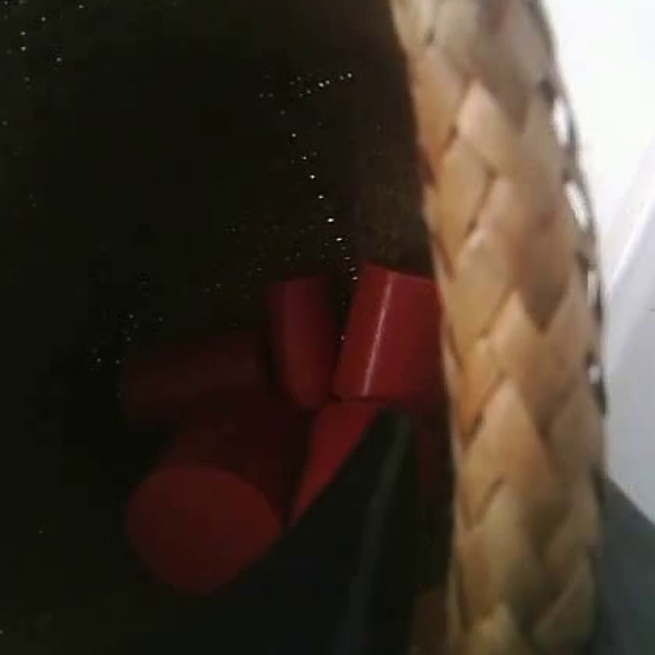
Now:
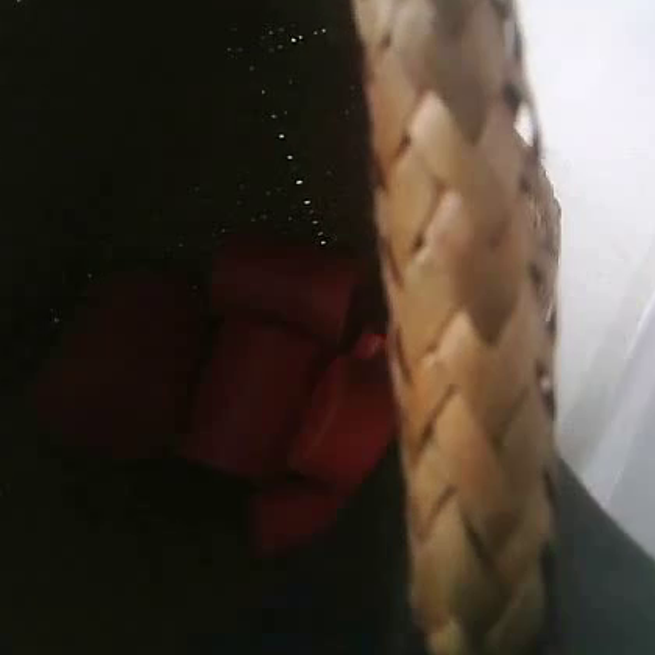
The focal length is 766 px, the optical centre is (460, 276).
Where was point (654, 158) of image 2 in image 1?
[607, 154]
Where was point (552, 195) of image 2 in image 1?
hidden
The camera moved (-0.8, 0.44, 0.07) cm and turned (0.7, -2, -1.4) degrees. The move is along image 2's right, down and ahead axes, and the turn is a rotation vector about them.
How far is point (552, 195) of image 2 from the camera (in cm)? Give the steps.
In image 1: hidden, so can't triangulate
Depth ≈ 39.8 cm
